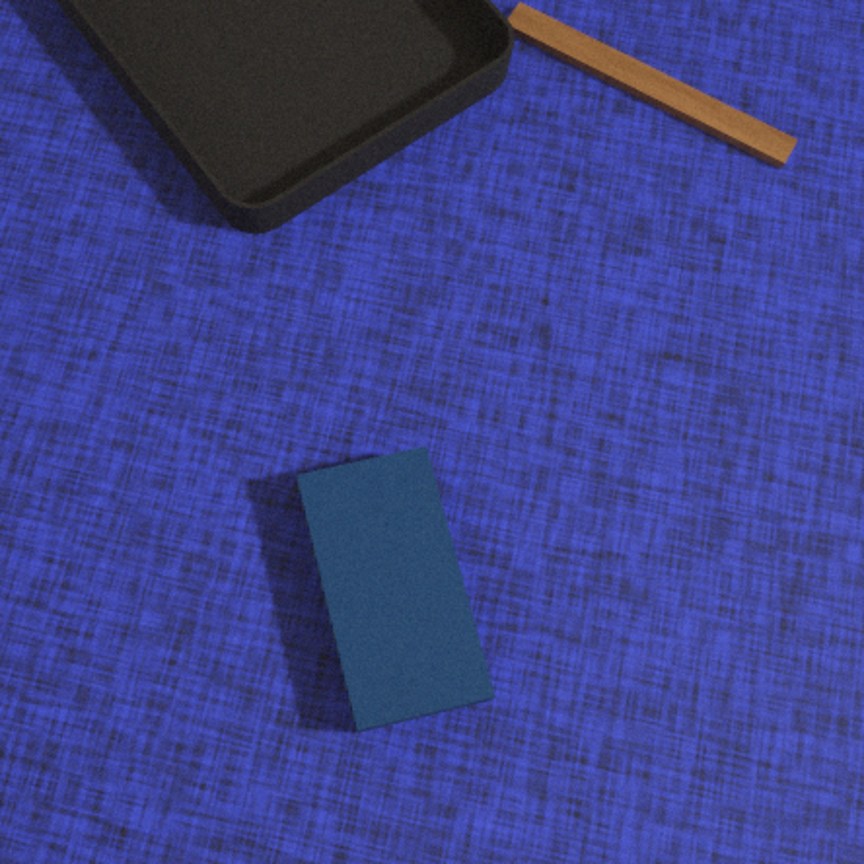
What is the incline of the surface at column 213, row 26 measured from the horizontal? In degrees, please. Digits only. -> 0
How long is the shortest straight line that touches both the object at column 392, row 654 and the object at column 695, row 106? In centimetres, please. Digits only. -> 13.3
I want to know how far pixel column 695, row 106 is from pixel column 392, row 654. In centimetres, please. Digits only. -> 18.9
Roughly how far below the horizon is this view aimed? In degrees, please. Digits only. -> 70
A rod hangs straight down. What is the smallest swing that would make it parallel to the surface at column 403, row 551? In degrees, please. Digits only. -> 90
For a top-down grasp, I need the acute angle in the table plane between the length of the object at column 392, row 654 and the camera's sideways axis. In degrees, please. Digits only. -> 75
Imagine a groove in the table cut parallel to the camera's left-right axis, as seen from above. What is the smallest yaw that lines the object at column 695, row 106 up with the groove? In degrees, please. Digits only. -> 30
